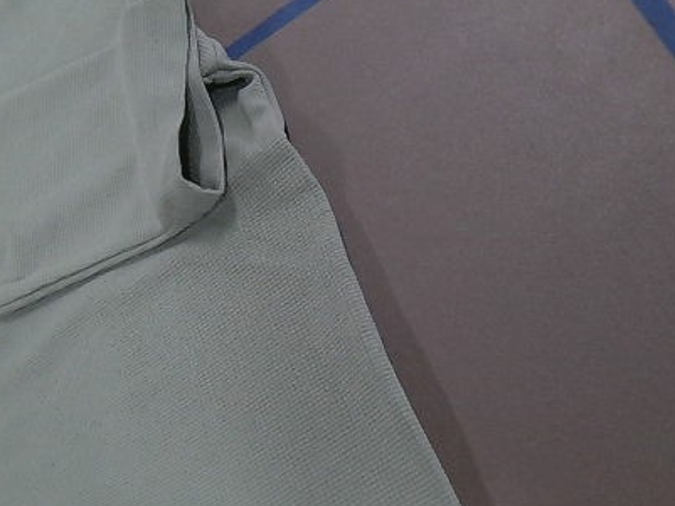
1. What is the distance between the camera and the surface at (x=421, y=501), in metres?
Roughly 0.269 metres from the viewpoint.
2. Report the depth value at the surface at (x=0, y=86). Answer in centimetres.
45.2 centimetres or so.
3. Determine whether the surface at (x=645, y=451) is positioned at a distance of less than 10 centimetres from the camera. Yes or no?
No.
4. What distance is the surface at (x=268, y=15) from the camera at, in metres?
The camera is 0.385 metres from the surface at (x=268, y=15).
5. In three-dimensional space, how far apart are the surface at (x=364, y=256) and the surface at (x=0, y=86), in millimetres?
Approximately 262 millimetres.
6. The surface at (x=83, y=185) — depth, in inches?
Roughly 15.4 inches.
